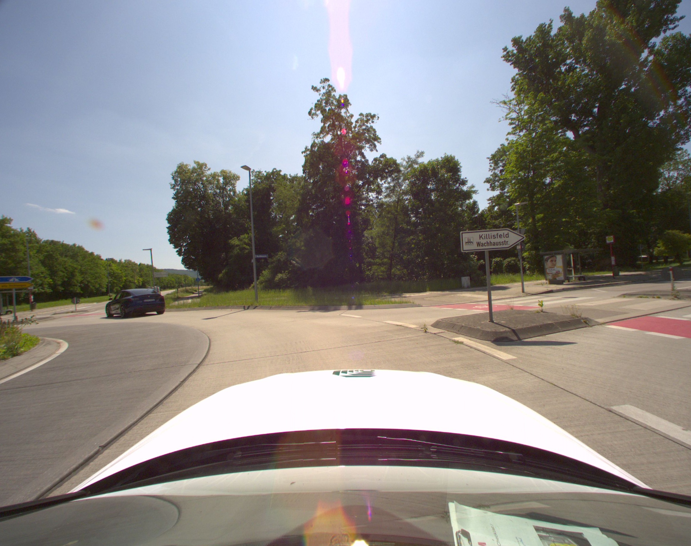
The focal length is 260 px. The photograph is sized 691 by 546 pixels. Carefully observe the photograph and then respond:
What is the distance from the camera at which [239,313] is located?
1283cm

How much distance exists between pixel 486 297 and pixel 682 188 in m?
69.7

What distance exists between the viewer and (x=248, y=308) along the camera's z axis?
15.1 metres

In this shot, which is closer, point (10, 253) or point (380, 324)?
point (380, 324)

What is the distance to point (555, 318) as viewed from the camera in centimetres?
636

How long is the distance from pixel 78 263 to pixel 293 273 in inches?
2962

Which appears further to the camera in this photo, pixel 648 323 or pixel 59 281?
pixel 59 281

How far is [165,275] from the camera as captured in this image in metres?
22.9

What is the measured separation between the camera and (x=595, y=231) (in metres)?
30.5

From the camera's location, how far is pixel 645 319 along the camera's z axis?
6.52 metres

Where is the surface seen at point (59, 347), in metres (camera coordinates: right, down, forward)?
(-7.21, 1.85, 6.40)

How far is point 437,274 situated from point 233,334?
22492 mm

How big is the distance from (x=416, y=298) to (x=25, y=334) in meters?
15.0

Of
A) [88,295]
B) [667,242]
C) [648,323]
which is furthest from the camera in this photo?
[88,295]

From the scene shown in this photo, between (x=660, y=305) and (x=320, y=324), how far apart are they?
35.8 ft

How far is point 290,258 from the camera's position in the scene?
28544 mm

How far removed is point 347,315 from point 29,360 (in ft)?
27.1

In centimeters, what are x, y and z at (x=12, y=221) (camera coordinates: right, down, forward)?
(-5913, -857, 4523)

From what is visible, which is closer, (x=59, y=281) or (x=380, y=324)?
(x=380, y=324)

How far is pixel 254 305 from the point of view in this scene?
15323mm

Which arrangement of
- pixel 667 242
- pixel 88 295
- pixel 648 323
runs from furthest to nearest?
pixel 88 295
pixel 667 242
pixel 648 323

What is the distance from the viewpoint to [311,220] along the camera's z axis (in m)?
26.4

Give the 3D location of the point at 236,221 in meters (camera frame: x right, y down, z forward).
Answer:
(-18.74, -8.07, 42.35)
